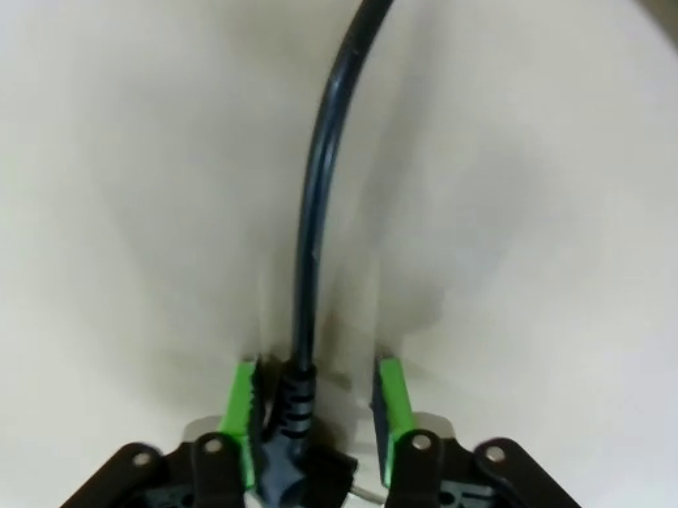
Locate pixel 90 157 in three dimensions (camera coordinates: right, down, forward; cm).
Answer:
(-7.3, -2.9, 12.5)

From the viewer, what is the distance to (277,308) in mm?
145

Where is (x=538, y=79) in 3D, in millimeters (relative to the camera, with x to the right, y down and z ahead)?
(57, -49, 120)

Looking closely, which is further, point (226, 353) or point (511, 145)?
point (226, 353)

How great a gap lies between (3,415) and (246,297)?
13.4 centimetres

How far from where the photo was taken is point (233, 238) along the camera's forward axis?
0.136 meters

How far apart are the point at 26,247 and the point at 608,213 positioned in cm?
19.1

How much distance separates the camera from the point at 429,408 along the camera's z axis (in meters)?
0.162

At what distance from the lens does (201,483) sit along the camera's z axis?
0.294 feet

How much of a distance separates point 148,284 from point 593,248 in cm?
14.4

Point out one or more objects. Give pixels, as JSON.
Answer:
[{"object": "thin black power cable", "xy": [316, 196]}]

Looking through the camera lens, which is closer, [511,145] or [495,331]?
[511,145]

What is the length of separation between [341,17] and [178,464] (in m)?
0.119

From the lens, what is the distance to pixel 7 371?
15.4cm

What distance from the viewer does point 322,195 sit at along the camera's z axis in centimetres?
11.7

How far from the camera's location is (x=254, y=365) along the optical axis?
0.148 meters

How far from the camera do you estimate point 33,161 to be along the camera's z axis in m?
0.124
